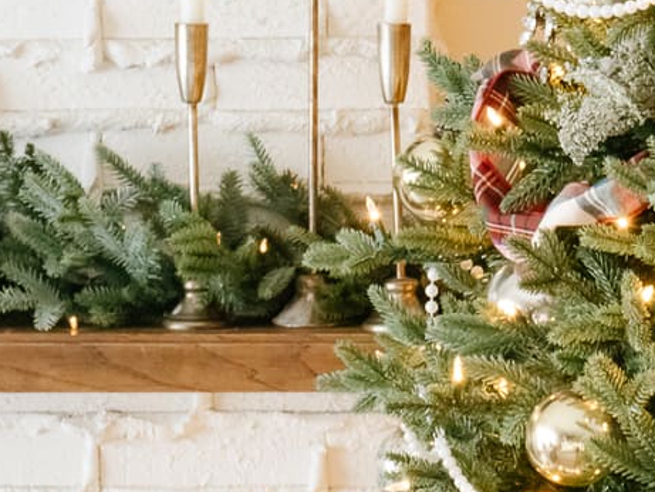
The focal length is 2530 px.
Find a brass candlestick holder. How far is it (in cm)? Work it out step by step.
Position in the image: (192, 103)
Opposite edges: (192, 22), (192, 330)
Span in the image = 330 - 22 = 308 px
Actual span ≈ 28.2 cm
Depth = focal length * actual span / span in the image = 2530 * 28.2 / 308 = 231.6 cm
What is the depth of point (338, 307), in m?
2.35
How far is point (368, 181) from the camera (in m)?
2.54
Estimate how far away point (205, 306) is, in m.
2.34
